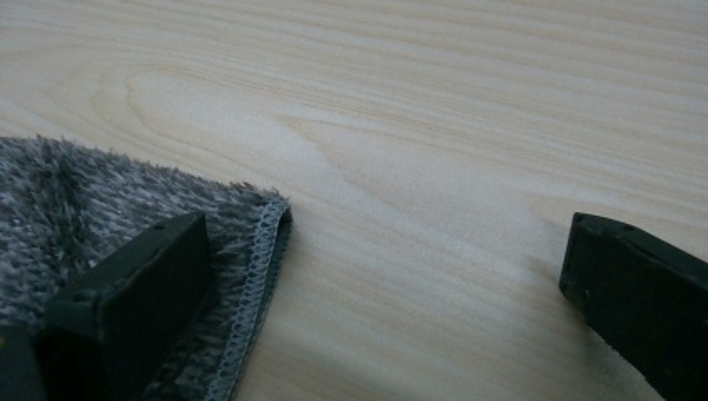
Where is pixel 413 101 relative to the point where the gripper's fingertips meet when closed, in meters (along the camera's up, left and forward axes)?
(0.042, -0.013, 0.018)

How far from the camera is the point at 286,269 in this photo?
10.4 centimetres

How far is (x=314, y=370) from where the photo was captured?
0.092 m

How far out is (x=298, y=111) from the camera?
13.2 cm

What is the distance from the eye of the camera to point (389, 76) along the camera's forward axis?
5.39 inches

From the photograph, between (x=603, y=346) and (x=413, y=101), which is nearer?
(x=603, y=346)

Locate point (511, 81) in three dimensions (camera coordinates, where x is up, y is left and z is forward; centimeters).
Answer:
(4.3, -5.8, 13.2)

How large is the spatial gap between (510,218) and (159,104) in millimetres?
132

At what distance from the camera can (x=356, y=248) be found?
10.7cm

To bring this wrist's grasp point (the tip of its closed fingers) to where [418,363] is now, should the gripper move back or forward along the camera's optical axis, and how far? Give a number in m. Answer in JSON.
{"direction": "back", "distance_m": 0.021}

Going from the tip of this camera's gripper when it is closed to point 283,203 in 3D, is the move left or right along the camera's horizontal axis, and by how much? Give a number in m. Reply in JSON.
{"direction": "left", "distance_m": 0.027}

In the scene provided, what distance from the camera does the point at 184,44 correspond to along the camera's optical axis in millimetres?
154

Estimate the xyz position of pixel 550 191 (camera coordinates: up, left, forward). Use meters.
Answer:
(0.003, -0.060, 0.110)

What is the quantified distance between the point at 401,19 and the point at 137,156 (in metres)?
0.116

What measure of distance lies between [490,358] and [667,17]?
0.491ft

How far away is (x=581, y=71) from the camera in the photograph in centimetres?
13.1

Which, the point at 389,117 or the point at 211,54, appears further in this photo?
the point at 211,54

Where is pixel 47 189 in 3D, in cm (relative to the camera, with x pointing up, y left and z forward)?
(0.3, 7.8, 9.2)

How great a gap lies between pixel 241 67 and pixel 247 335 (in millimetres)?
106

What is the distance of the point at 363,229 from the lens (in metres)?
0.109

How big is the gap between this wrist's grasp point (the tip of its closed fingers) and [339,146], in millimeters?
31

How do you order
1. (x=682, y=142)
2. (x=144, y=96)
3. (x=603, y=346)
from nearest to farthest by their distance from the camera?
(x=603, y=346) → (x=682, y=142) → (x=144, y=96)

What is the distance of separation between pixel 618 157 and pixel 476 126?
0.146 ft

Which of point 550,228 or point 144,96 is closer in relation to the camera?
point 550,228

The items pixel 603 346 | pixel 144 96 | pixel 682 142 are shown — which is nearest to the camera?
pixel 603 346

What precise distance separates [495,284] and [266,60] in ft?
0.386

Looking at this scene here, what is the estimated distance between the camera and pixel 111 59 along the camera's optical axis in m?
0.153
